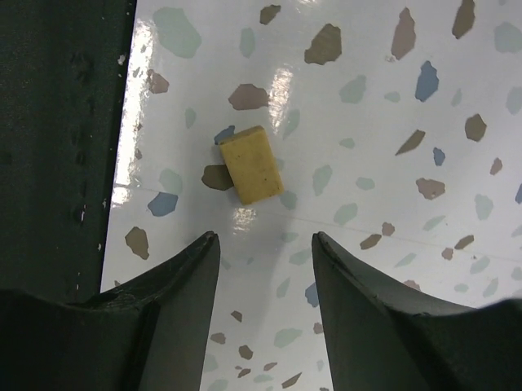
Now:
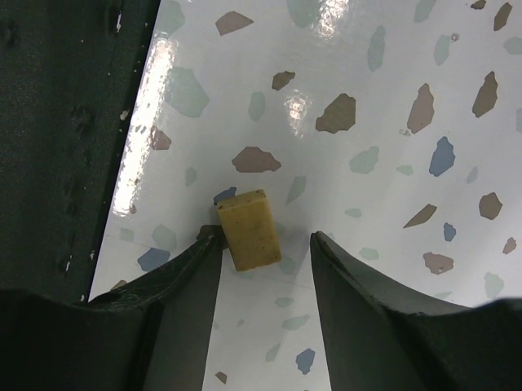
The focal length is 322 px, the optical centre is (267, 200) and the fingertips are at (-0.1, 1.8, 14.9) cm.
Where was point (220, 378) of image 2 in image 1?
[236, 317]
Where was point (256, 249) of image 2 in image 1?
[259, 181]
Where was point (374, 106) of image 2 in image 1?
[358, 34]
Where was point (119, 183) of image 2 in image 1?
[123, 129]
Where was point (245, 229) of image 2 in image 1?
[246, 162]
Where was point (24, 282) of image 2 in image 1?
[44, 234]
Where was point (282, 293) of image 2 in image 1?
[287, 227]
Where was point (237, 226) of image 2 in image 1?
[239, 160]
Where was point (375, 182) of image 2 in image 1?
[365, 111]
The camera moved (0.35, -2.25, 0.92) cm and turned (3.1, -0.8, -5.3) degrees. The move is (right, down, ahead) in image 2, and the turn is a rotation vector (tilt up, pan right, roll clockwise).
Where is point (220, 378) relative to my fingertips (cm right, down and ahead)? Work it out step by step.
Same point in image 1: (236, 317)
Lens distortion: small
Corrected for the turn = (236, 317) rotated by (-3.1, 0.8, 5.3) degrees = (228, 334)
Shift in y = 334 - 378 = -44 px
Pixels from centre = 334 - 200 = 134 px
Depth = (focal length * move down - pixels from centre * move ahead) / shift = (322 * (-2.25) - 134 * 0.92) / (-44) = (-724.5 - 123.28) / (-44) = -847.78 / (-44) = 19.3 cm
Right of the camera = (x - centre x) * depth / focal length = (220 - 267) * 19.3 / 322 = -2.8 cm
Down from the camera = (y - centre y) * depth / focal length = (378 - 200) * 19.3 / 322 = 10.7 cm
From the fingertips = (right, down, depth) - fingertips = (-2.8, 10.7, 19.3) - (-0.1, 1.8, 14.9) = (-2.7, 8.9, 4.4) cm
Between the fingers? no
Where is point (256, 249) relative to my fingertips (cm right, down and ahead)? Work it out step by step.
Same point in image 1: (259, 181)
Lens distortion: small
Corrected for the turn = (259, 181) rotated by (-3.1, 0.8, 5.3) degrees = (264, 198)
Shift in y = 198 - 249 = -51 px
Pixels from centre = 198 - 200 = -2 px
Depth = (focal length * move down - pixels from centre * move ahead) / shift = (322 * (-2.25) - (-2) * 0.92) / (-51) = (-724.5 - (-1.84)) / (-51) = -722.66 / (-51) = 14.2 cm
Right of the camera = (x - centre x) * depth / focal length = (256 - 267) * 14.2 / 322 = -0.5 cm
Down from the camera = (y - centre y) * depth / focal length = (249 - 200) * 14.2 / 322 = 2.2 cm
From the fingertips = (right, down, depth) - fingertips = (-0.5, 2.2, 14.2) - (-0.1, 1.8, 14.9) = (-0.4, 0.4, -0.7) cm
Between the fingers? yes
